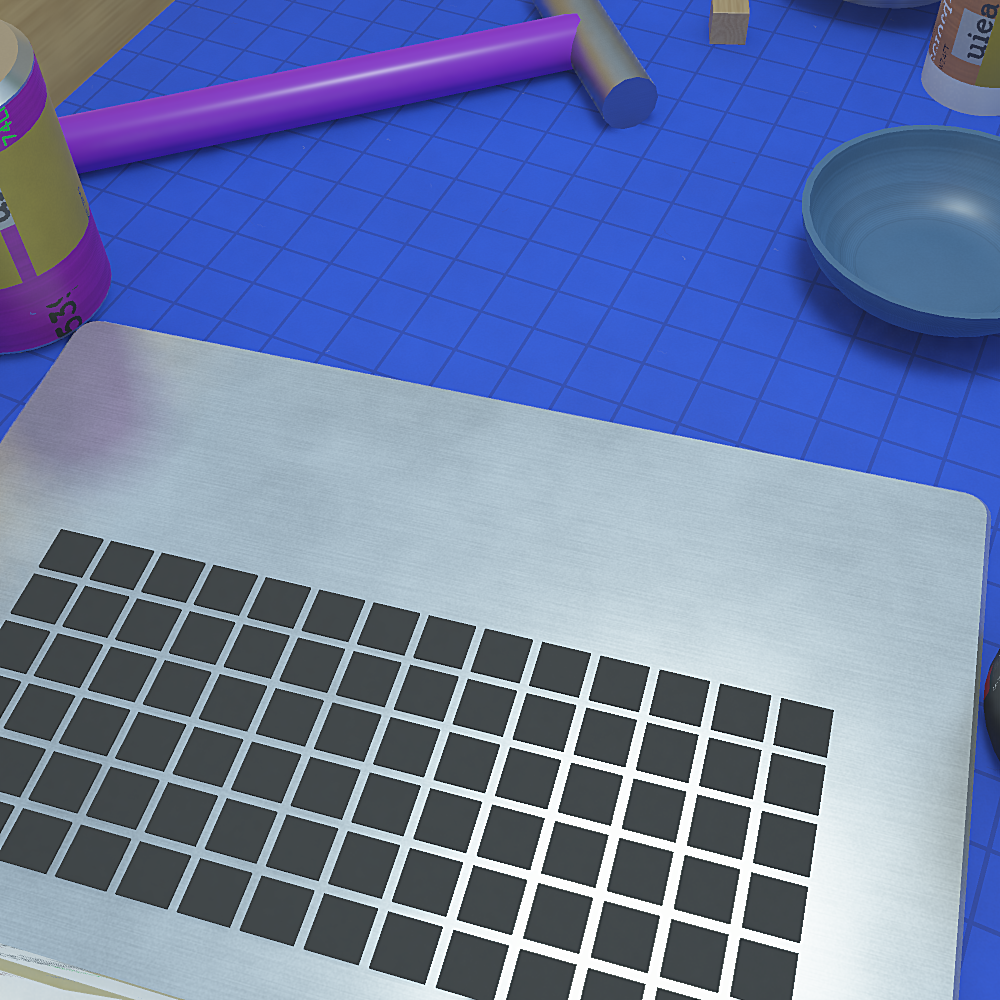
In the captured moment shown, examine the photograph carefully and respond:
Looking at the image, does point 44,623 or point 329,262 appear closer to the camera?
point 44,623

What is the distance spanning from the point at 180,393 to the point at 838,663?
0.26m

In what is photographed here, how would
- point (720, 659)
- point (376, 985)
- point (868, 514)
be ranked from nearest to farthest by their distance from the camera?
1. point (376, 985)
2. point (720, 659)
3. point (868, 514)

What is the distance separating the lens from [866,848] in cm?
36.0

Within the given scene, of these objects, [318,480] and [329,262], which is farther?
[329,262]

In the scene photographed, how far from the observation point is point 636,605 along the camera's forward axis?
0.41 meters

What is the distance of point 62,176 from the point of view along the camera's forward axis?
46.9 cm

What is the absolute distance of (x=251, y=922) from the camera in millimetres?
351

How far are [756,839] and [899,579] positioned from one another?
4.15 inches

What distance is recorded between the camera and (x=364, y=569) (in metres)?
0.42

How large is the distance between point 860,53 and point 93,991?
1.797ft

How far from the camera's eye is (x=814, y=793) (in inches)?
14.55

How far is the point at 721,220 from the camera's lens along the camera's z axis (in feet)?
1.78

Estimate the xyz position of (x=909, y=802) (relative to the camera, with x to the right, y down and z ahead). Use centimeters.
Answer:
(11.9, 8.8, 36.8)

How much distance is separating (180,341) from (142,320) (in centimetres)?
3.5

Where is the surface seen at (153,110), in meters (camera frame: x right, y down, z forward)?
(-0.153, -0.172, 0.558)

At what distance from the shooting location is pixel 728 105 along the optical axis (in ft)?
1.94
